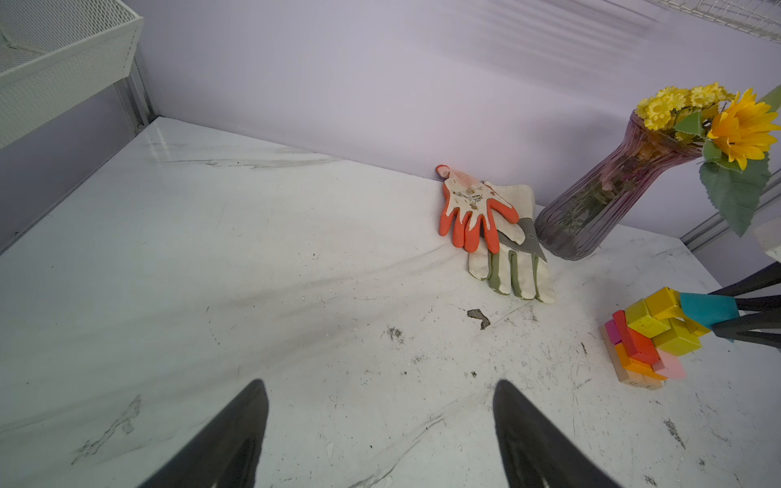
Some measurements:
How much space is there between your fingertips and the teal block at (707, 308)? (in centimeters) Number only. 41
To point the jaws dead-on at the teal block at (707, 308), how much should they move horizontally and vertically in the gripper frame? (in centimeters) 36 to the right and 11 down
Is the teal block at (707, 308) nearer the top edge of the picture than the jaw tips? yes
